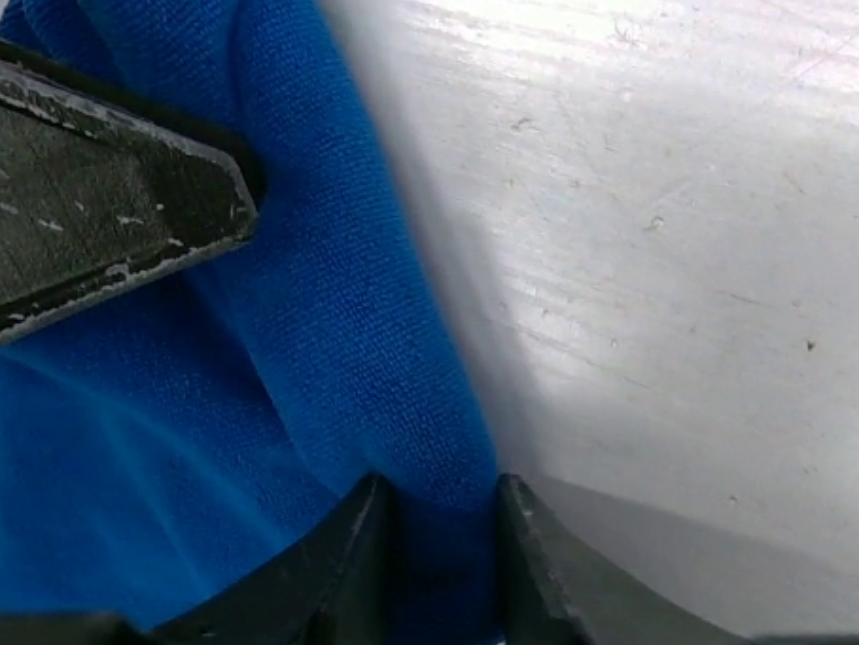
Question: Lateral offset, tool tip to the blue cloth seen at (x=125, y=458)?
Answer: Left 7.5 centimetres.

